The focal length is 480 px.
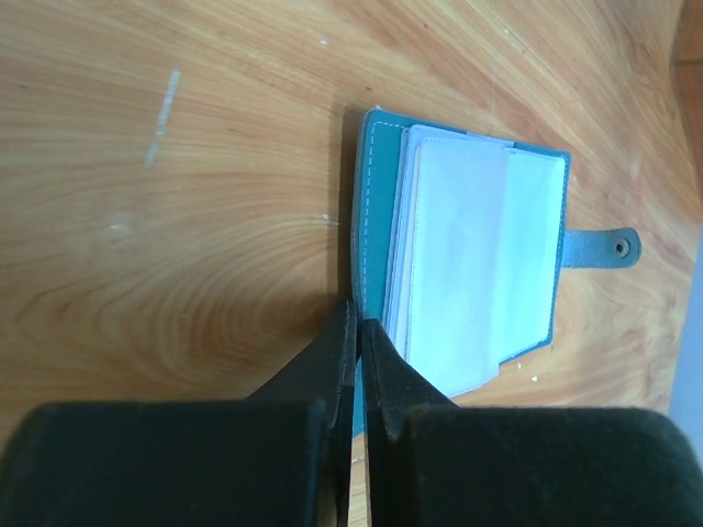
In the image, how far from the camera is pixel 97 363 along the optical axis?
0.333 feet

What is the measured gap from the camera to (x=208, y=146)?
11.3 centimetres

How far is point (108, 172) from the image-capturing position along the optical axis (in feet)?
0.323

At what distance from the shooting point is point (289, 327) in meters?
0.138

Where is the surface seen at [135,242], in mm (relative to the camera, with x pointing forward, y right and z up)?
(104, -47, 5)

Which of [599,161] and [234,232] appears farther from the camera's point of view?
[599,161]

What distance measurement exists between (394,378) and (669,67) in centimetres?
43.6

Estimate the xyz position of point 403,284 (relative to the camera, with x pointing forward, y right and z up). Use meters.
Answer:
(0.157, 0.017, -0.007)

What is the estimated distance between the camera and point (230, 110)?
116 mm

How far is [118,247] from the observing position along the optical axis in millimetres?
102

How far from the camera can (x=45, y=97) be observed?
0.089 metres

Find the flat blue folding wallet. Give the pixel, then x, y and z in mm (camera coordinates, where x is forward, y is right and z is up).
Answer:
(371, 220), at (145, 6, 13)

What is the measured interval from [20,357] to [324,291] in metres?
0.078

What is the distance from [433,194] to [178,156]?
0.084m

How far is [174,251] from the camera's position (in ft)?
0.362

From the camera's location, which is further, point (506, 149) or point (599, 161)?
point (599, 161)

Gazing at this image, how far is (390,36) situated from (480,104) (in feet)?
0.193

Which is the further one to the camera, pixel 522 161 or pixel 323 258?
pixel 522 161
